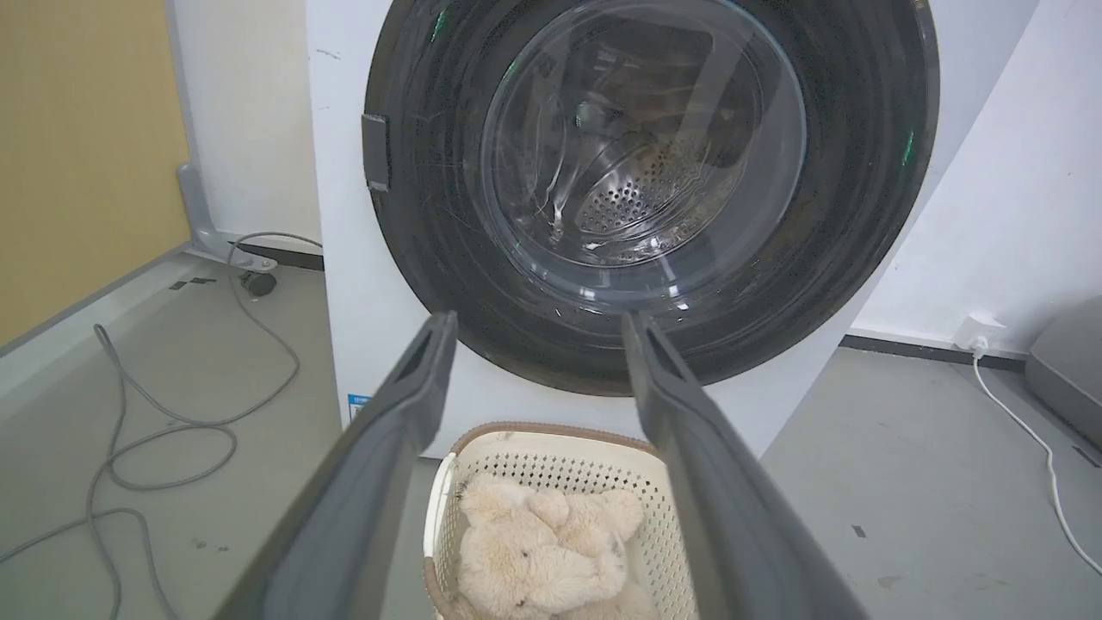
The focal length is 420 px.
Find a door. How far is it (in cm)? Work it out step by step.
Pixel: (861, 173)
Opposite edges: (372, 198), (914, 198)
Apparent size = 914 - 372 = 542 px
True size ≈ 49.5 cm
Distance from the camera = focal length × true size / apparent size = 420 × 49.5 / 542 = 38.4 cm
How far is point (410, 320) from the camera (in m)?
0.497
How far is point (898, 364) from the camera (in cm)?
114.8
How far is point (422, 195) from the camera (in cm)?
39.1
